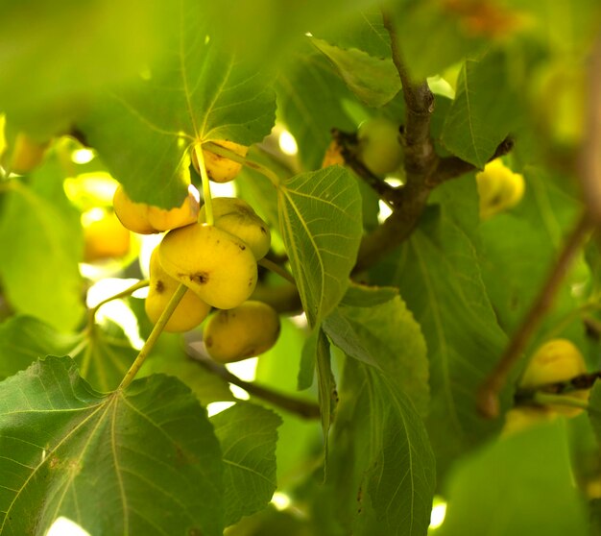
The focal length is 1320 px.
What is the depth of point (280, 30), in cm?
34.9
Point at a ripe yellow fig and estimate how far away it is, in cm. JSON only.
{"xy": [210, 263], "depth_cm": 52.7}
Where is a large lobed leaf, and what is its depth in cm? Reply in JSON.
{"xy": [448, 316], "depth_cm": 73.1}
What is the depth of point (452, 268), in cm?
70.1
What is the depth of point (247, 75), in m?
0.532
